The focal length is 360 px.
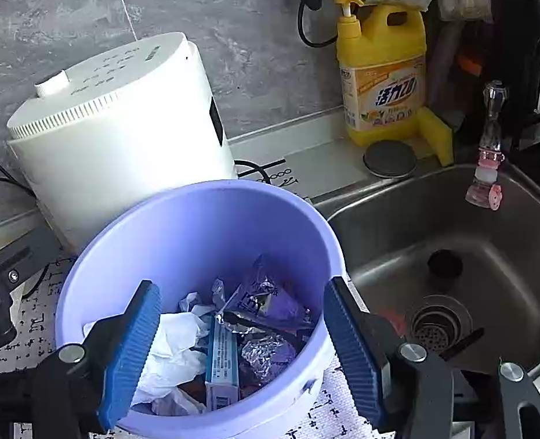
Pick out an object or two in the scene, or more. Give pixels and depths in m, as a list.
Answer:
- cream appliance [118, 136]: 0.257 m
- yellow soap bottle [383, 78]: 0.463 m
- steel sink [501, 258]: 0.494 m
- purple bucket [194, 224]: 0.296 m

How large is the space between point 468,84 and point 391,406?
60.1cm

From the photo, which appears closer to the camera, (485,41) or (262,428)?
(262,428)

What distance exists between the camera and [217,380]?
22.0 cm

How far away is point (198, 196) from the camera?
28.3cm

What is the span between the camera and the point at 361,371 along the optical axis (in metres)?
0.08

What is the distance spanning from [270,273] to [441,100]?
17.87 inches

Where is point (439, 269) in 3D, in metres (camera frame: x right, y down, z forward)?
(0.268, 0.081, 0.517)

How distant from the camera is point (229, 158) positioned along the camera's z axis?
0.40 meters

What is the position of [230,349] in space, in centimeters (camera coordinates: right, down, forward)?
(-2.8, 9.9, 25.7)

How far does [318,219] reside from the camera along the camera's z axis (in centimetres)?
23.1

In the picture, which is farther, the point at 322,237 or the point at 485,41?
the point at 485,41

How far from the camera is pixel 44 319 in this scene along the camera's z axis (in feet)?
1.35

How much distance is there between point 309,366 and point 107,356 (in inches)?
4.26

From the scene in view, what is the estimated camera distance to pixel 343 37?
0.44 meters

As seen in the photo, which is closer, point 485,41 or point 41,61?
point 41,61

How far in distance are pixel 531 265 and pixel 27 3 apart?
2.660ft

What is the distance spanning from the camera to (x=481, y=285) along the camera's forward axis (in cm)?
49.6
